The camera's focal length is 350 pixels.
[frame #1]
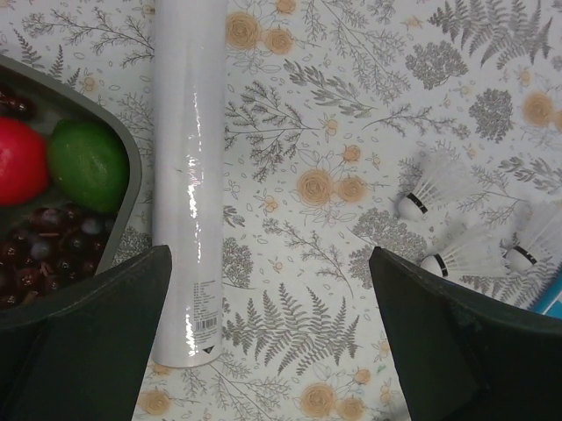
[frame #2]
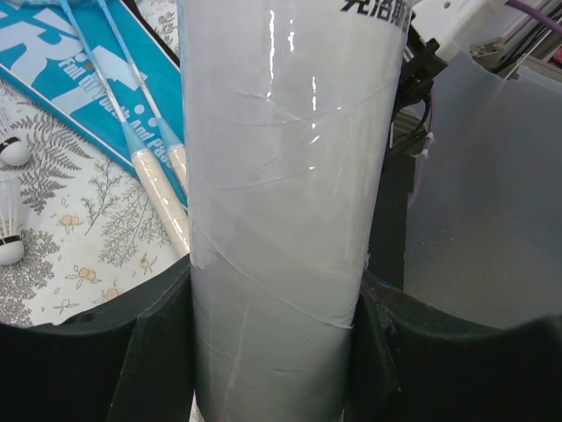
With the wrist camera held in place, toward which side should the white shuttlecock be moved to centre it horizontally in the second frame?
right
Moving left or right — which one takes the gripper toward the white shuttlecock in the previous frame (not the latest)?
right
